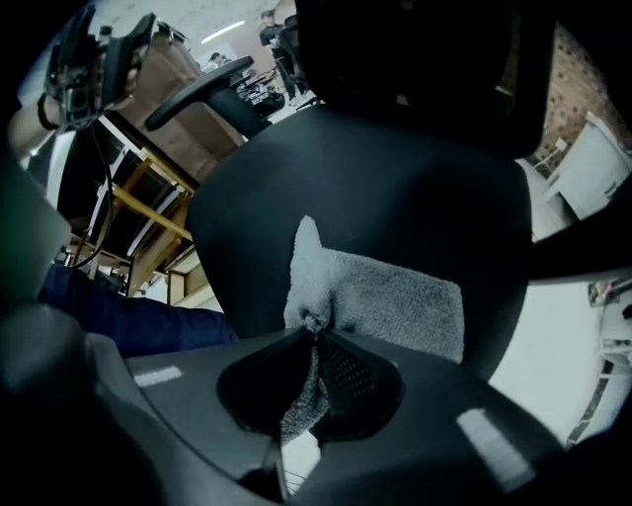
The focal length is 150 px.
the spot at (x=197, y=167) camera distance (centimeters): 48.1
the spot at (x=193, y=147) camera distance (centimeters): 42.8
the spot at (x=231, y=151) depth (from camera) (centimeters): 51.7
